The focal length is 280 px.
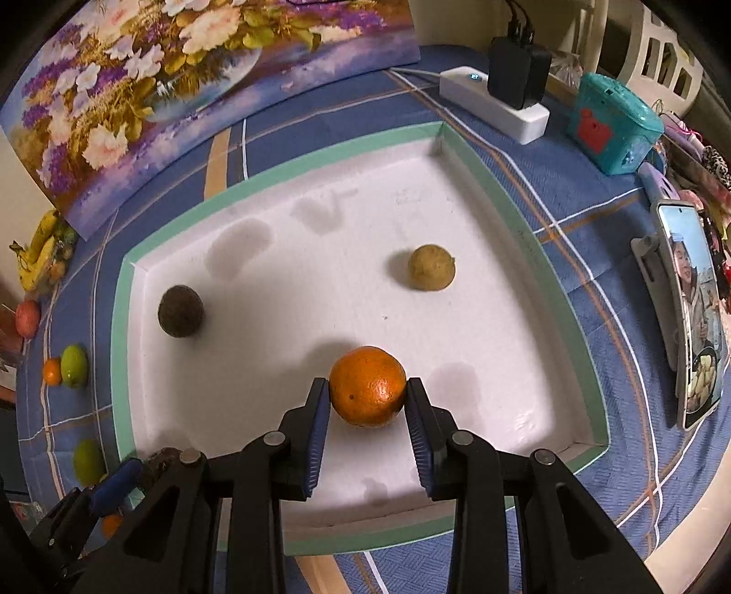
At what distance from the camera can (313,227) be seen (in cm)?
18.3

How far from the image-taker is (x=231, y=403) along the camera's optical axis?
0.153 meters

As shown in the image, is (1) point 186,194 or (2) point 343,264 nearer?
(2) point 343,264

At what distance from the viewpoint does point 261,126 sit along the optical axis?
0.249 meters

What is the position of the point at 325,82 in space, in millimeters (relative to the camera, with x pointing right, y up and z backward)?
(-49, 292, -261)

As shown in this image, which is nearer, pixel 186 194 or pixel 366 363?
pixel 366 363

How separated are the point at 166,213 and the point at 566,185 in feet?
1.234

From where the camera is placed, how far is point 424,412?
9.1 centimetres

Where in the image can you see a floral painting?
(183, 78)

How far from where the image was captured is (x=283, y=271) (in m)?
0.175

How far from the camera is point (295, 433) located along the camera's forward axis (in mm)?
81

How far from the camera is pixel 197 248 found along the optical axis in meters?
0.197

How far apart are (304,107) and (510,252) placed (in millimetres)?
270

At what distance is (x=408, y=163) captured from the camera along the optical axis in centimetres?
18.9

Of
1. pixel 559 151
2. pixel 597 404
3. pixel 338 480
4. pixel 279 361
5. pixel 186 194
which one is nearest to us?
pixel 597 404

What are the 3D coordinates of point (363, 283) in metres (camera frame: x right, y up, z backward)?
(0.000, 0.018, -0.163)

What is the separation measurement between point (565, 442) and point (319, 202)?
0.222 meters

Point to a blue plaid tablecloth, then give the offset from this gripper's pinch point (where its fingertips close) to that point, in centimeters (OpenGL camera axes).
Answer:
(571, 192), offset (16.4, 13.3, -3.4)

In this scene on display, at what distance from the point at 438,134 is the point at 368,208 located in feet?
0.266
